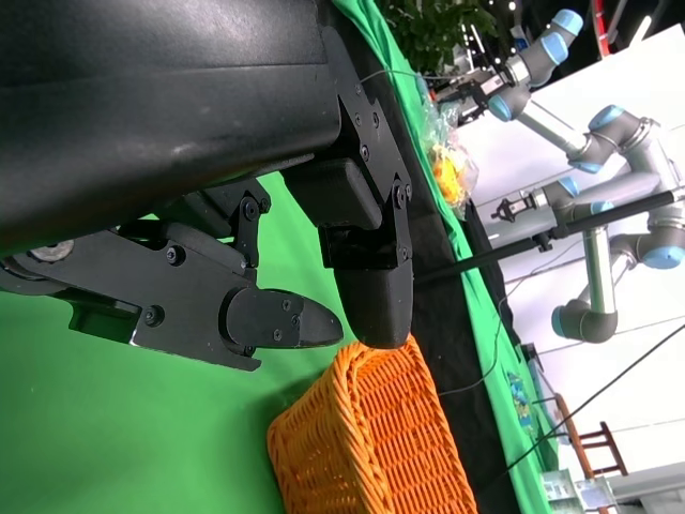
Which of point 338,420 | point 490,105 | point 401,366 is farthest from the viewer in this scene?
point 490,105

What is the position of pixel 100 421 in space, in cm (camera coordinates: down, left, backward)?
(7.7, 11.8, -19.5)

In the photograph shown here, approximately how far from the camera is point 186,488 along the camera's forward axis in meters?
0.222

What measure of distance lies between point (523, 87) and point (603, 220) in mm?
809

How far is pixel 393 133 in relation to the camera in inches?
35.58

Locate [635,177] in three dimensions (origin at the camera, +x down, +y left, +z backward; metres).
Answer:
(-0.287, -1.019, -1.480)

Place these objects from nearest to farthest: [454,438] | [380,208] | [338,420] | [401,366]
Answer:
[380,208], [338,420], [401,366], [454,438]

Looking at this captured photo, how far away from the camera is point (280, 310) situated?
136 mm

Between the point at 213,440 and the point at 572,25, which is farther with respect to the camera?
the point at 572,25

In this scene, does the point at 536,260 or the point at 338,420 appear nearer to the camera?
the point at 338,420

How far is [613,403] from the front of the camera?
1.761 metres

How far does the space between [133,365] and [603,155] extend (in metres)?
1.683

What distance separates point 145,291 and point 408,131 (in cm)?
86.8

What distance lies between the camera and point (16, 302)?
0.182 metres

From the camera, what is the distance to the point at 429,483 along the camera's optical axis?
38.1 centimetres

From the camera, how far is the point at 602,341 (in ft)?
4.443

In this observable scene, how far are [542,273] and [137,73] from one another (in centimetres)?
201.6

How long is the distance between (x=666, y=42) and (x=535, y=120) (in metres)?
0.720

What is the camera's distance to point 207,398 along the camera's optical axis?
0.840ft

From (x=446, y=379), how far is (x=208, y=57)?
852 millimetres

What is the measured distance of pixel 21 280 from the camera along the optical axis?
81mm

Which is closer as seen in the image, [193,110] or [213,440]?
[193,110]

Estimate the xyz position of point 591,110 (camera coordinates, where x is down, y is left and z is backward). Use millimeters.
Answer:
(-610, -1005, -1725)
